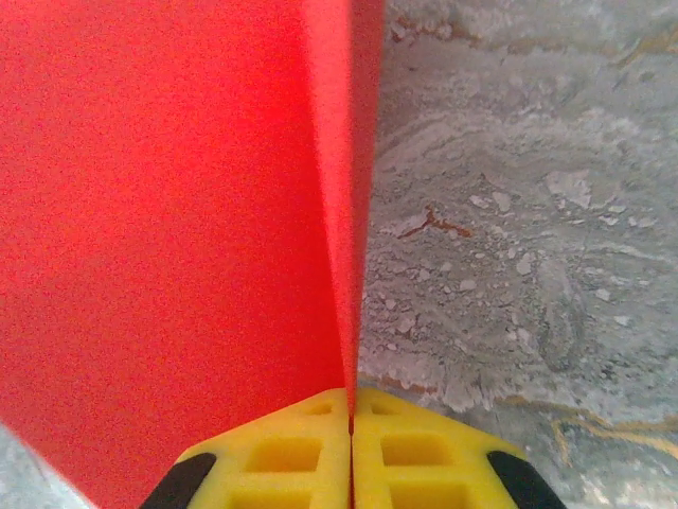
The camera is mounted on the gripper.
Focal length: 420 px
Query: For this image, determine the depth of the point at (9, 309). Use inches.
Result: Roughly 6.5 inches from the viewpoint.
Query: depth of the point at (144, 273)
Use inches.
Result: I'd estimate 5.9 inches.
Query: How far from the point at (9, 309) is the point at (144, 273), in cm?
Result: The distance is about 6.6 centimetres.
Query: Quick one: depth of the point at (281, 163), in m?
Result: Maybe 0.130 metres.
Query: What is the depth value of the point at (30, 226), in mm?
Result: I'd estimate 158 millimetres.
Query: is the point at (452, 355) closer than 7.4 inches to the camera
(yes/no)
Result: Yes.
